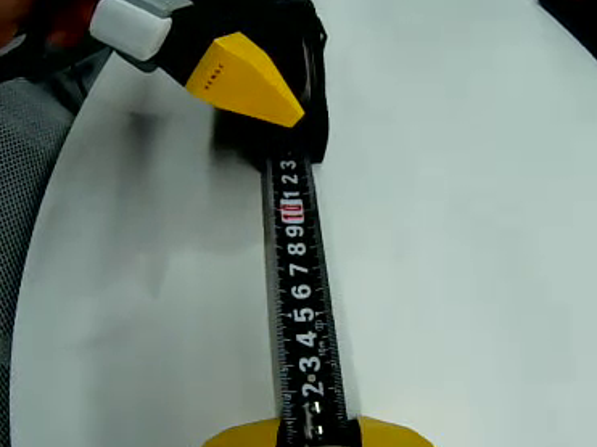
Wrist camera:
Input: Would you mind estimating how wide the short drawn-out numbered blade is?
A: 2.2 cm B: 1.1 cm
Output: A
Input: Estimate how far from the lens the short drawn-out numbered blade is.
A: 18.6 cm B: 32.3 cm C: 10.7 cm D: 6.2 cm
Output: C
